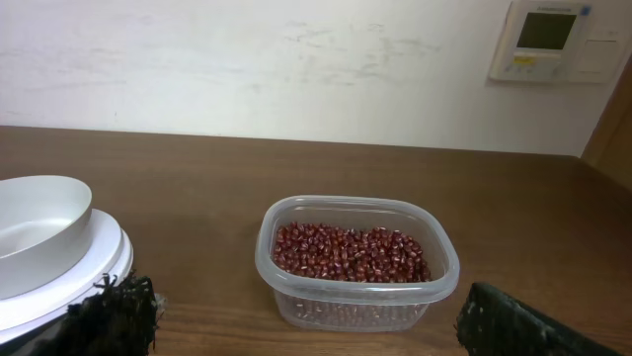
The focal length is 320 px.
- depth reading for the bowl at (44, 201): 301 mm
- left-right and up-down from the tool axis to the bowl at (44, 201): Left: 256 mm and down: 74 mm
